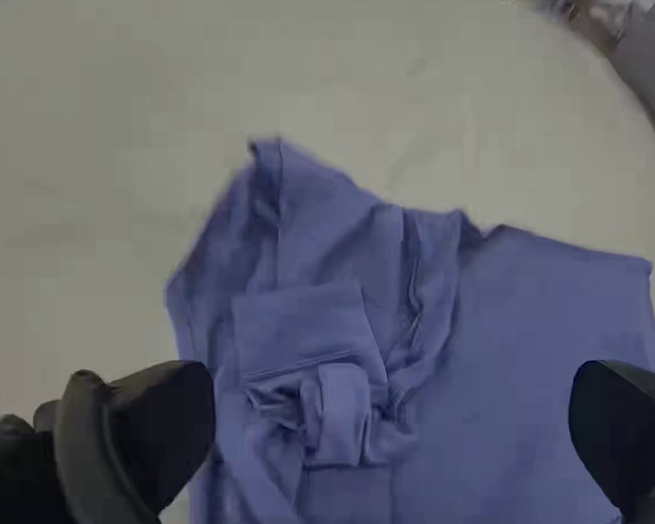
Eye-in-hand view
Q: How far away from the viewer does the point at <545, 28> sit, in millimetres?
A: 754 mm
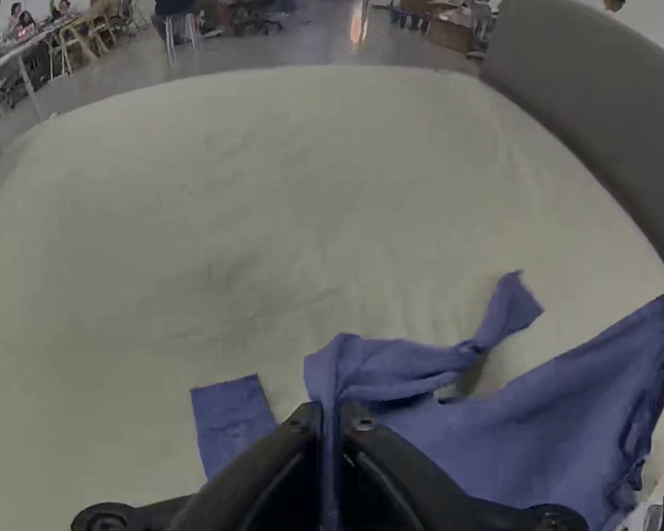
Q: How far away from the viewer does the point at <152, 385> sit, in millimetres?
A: 324 mm
